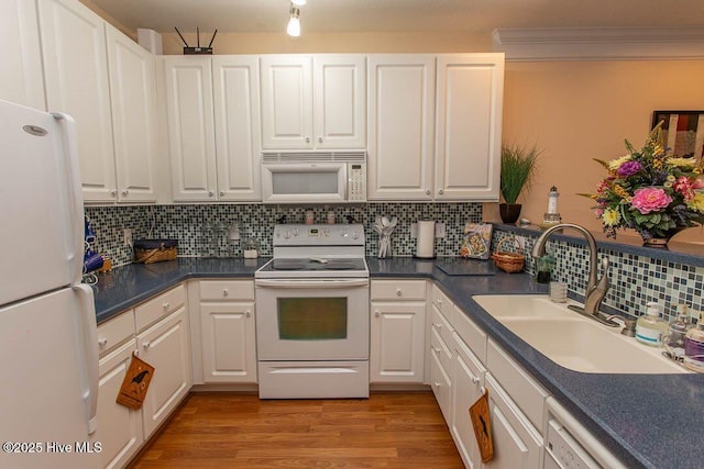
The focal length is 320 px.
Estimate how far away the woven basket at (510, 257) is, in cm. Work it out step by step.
Edge pixels: (508, 234), (508, 273)
Actual span ≈ 24.5 cm
Span in the image = 273 − 234 = 39 px
Distance from the camera = focal length × actual span ÷ span in the image = 320 × 24.5 ÷ 39 = 201.0 cm
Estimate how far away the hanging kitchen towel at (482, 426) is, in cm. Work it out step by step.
Edge pixels: (478, 397), (485, 464)
Actual span ≈ 25.6 cm
Span in the image = √((485 − 478)² + (464 − 397)²) = 67 px
Distance from the camera = focal length × actual span ÷ span in the image = 320 × 25.6 ÷ 67 = 122.3 cm
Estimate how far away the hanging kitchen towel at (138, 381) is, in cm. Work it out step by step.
Edge pixels: (144, 360), (127, 408)
Actual span ≈ 24.7 cm
Span in the image = √((144 − 127)² + (408 − 360)²) = 51 px
Distance from the camera = focal length × actual span ÷ span in the image = 320 × 24.7 ÷ 51 = 155.0 cm
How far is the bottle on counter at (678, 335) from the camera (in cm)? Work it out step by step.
Edge pixels: (682, 304), (672, 359)
Actual span ≈ 16.7 cm
Span in the image = √((682 − 672)² + (359 − 304)²) = 56 px
Distance from the camera = focal length × actual span ÷ span in the image = 320 × 16.7 ÷ 56 = 95.4 cm
